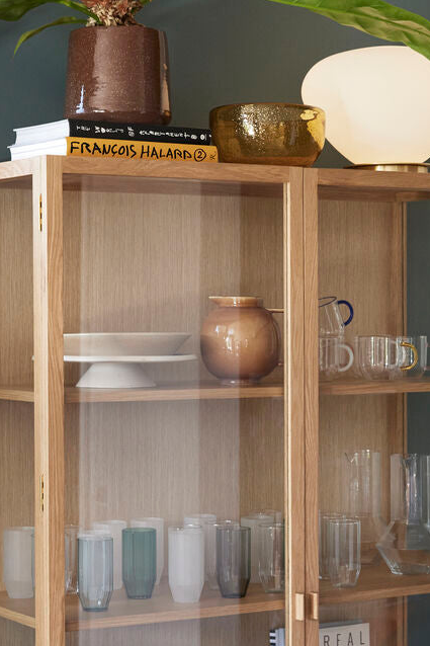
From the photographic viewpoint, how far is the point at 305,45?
8.53 ft

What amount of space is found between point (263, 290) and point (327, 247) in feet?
0.48

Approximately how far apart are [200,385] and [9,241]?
40 cm

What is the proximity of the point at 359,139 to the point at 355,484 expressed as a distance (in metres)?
0.64

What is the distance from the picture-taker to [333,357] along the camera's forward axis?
219 centimetres

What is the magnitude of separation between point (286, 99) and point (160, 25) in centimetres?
32

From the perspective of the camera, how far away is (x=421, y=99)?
2.32m

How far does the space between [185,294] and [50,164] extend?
32 cm

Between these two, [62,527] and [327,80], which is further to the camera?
[327,80]

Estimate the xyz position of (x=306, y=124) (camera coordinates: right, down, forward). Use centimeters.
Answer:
(16, -35, 216)

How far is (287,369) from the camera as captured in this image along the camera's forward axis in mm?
2141

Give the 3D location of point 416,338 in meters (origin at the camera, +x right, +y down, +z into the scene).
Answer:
(0.38, 0.03, 2.31)

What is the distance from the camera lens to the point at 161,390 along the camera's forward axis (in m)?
2.05

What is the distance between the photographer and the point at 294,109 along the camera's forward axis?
2.15m

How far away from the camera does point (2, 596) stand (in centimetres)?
211

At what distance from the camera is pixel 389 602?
2.26m

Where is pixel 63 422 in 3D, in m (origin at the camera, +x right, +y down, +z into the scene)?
(-0.23, 0.15, 1.92)

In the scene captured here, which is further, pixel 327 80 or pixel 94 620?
pixel 327 80

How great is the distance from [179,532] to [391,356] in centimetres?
52

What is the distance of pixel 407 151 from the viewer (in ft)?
7.68

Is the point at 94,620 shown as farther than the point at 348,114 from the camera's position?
No
